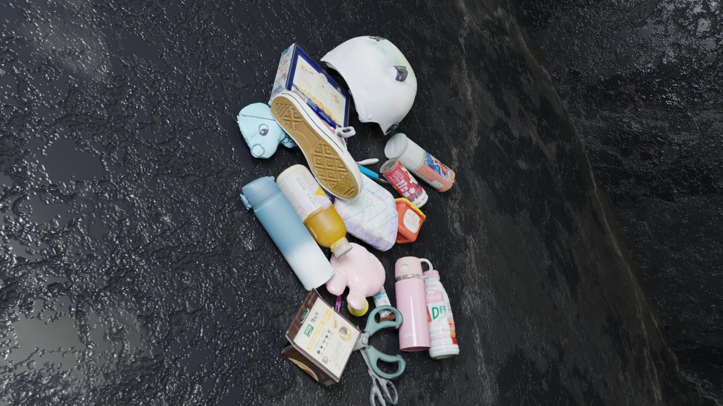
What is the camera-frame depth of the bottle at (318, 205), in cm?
96.4
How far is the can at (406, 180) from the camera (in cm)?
126.9
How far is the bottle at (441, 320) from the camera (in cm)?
118.6
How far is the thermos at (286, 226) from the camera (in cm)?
92.6
